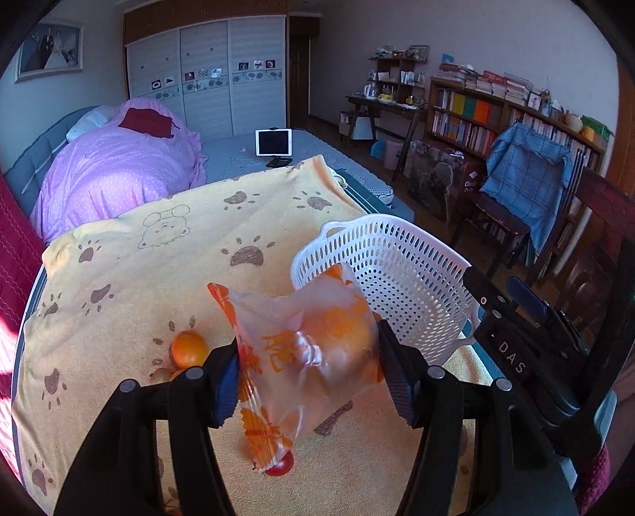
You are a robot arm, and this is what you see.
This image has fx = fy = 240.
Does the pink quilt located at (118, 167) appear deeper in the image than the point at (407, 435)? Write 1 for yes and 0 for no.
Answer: 1
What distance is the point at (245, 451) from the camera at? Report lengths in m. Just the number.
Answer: 0.16
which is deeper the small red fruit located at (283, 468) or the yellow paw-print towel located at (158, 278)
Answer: yellow paw-print towel
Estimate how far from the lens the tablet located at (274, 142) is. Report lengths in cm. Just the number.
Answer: 133
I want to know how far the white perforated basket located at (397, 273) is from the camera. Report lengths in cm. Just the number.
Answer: 30
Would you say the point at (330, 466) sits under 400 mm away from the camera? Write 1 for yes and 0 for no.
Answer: 1
